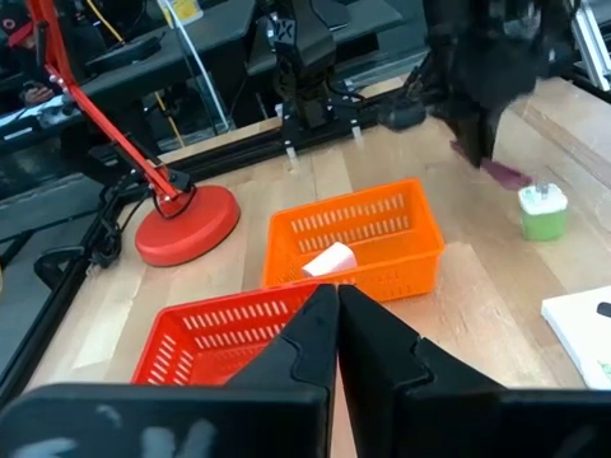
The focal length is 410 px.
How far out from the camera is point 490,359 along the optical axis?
0.297 metres

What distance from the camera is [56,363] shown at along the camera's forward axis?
0.439 m

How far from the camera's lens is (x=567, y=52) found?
1.267 feet

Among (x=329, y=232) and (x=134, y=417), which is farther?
(x=329, y=232)

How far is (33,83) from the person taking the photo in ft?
7.361

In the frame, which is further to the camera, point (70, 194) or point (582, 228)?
point (70, 194)

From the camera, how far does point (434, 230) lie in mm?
336

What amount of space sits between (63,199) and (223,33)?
2768mm

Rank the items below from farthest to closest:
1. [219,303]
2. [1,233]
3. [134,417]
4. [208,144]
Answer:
[1,233] → [208,144] → [219,303] → [134,417]

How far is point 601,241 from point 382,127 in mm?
357

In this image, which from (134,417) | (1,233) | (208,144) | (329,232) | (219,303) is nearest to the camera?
(134,417)

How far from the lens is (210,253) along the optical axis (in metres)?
0.515

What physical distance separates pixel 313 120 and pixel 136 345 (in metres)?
0.406

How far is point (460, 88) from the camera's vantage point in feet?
1.265

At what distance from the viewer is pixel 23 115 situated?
74.23 inches

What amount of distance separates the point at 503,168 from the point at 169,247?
0.403 m

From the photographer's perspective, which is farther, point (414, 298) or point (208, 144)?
point (208, 144)

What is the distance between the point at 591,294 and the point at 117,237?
22.37 inches

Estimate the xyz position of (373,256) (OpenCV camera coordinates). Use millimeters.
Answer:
(69, 28, 418)

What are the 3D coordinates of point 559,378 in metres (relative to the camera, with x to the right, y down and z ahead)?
(0.169, 0.099, 0.272)

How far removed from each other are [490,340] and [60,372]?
419 mm

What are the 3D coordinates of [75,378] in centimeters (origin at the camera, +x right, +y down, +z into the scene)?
(-23.4, 15.2, 41.2)

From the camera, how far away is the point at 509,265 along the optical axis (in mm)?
358
